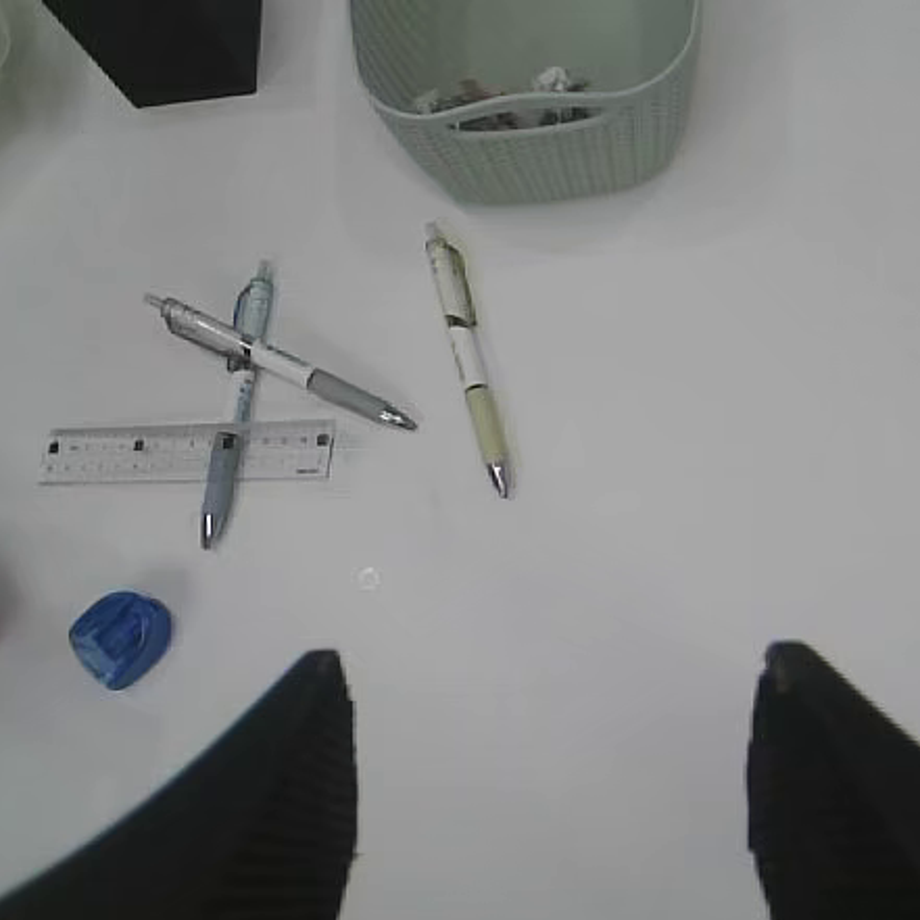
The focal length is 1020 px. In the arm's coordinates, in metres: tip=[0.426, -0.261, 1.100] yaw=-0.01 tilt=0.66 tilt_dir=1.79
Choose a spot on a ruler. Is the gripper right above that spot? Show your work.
Ruler: at (284, 449)
Where the gripper would land: (667, 680)
Gap right in the image ≈ -0.182 m
Gap up in the image ≈ 0.111 m
Image right, in the arm's axes = (cos(yaw), sin(yaw)) = (cos(-0.01), sin(-0.01)) = (1.000, -0.010)
Image up, in the arm's axes = (-sin(yaw), cos(yaw)) = (0.010, 1.000)
Move = gap right · image right + gap up · image up = -0.182 · (1.000, -0.010) + 0.111 · (0.010, 1.000) = (-0.181, 0.113) m
Target = tip + move = (0.426, -0.261) + (-0.181, 0.113) = (0.245, -0.148) m
Length of the move = √((-0.181)² + 0.113²) = 0.213 m
Lined up (within 0.02 m)? 0.213 ≥ 0.02, so no
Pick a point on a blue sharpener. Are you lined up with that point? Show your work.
Blue sharpener: at (122, 635)
Where the gripper would land: (667, 680)
Gap right in the image ≈ -0.246 m
Gap up in the image ≈ 0.023 m
Image right, in the arm's axes = (cos(yaw), sin(yaw)) = (cos(-0.01), sin(-0.01)) = (1.000, -0.010)
Image up, in the arm's axes = (-sin(yaw), cos(yaw)) = (0.010, 1.000)
Move = gap right · image right + gap up · image up = -0.246 · (1.000, -0.010) + 0.023 · (0.010, 1.000) = (-0.246, 0.025) m
Target = tip + move = (0.426, -0.261) + (-0.246, 0.025) = (0.180, -0.236) m
Length of the move = √((-0.246)² + 0.025²) = 0.247 m
Lined up (within 0.02 m)? 0.247 ≥ 0.02, so no
